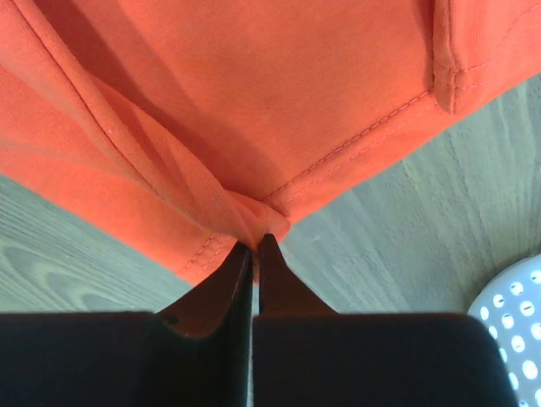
<question>I need the actual distance from the point at <491, 38> to the point at <493, 98>, not the on-screen one.</question>
<answer>The actual distance between the point at <491, 38> and the point at <493, 98> is close to 3.2 cm.</answer>
<question>Quick one: depth of the point at <491, 38>?</question>
<answer>The point at <491, 38> lies at roughly 10.9 cm from the camera.</answer>
<question>How far does the point at <183, 68> lie from the point of view of this shot?</question>
<answer>From where the picture was taken, the point at <183, 68> is about 11.9 cm away.</answer>
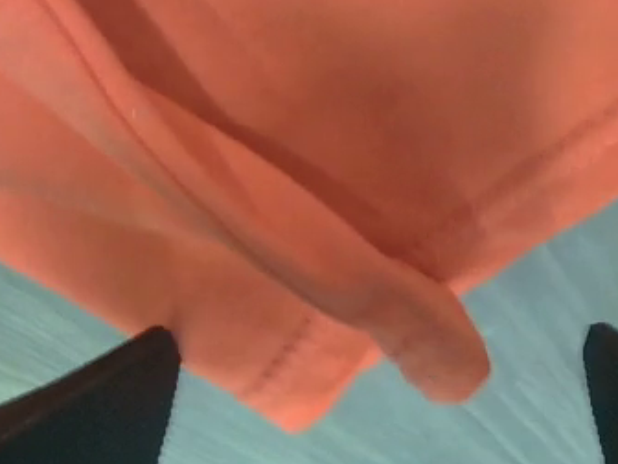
<question>I need the actual distance from the point at <52, 352> to the point at <11, 115>, not the on-screen one.</question>
<answer>The actual distance between the point at <52, 352> and the point at <11, 115> is close to 7.0 cm.</answer>
<question>Quick one: depth of the point at <11, 115>?</question>
<answer>The point at <11, 115> lies at roughly 13.1 cm from the camera.</answer>
<question>How far does the point at <346, 363> lie from the point of view of this shot?</question>
<answer>From where the picture was taken, the point at <346, 363> is about 16.7 cm away.</answer>
